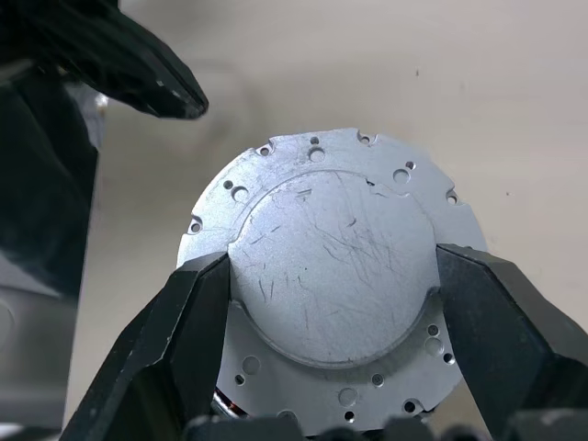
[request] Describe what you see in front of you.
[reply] A round, silver-grey metal part with holes around its rim and a scratched raised centre sits between two black gripper fingers. Behind it is a plain, pale beige surface with a few small specks. At the left there are blurry dark and grey shapes, including a black pointed one at the top.
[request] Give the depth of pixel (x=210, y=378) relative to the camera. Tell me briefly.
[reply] The distance between the lens and pixel (x=210, y=378) is 0.080 m.
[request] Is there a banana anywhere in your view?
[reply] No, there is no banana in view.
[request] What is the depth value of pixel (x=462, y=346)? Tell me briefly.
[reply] In camera coordinates, pixel (x=462, y=346) has a depth of 0.084 m.
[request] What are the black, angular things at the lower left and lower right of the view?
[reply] They are the fingers of your gripper.
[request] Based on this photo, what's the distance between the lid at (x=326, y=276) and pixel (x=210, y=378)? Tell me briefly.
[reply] Straight-line distance, the lid at (x=326, y=276) to pixel (x=210, y=378): 0.037 m.
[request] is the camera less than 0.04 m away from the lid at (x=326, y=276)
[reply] No.
